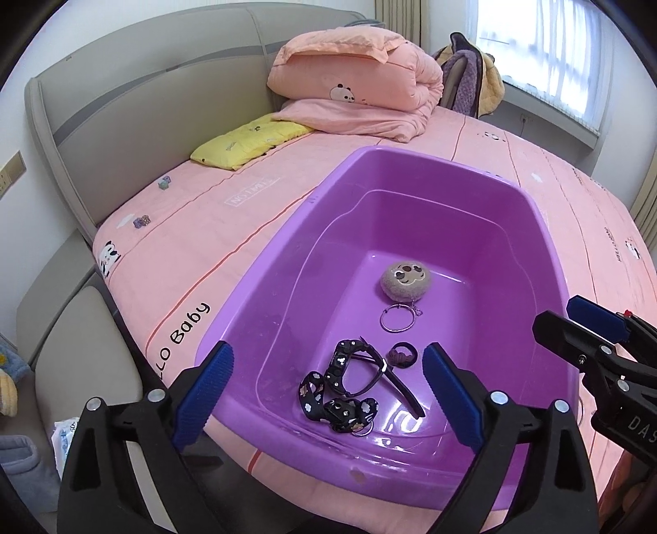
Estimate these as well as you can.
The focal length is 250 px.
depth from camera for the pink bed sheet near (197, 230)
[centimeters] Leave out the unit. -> 49.0
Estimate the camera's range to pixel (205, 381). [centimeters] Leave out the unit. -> 8.3
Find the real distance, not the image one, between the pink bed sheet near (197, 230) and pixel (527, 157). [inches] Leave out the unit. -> 52.4
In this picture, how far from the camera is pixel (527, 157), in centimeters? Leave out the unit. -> 81.0
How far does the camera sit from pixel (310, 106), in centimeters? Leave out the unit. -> 80.7
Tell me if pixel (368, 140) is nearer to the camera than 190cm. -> Yes
